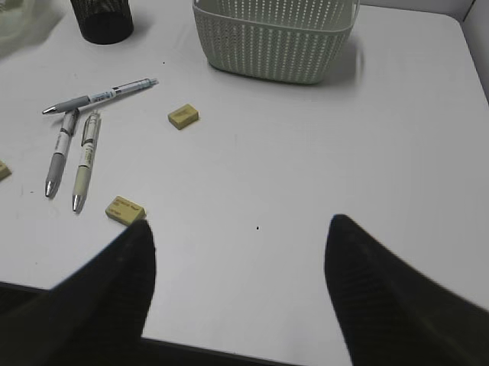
1. Would the eraser have to move leftward in the picture to reach its centre?
No.
2. Sweeping sideways from the photo's centre, which direction gets you to the edge without ever passing the eraser, right or left?
Right.
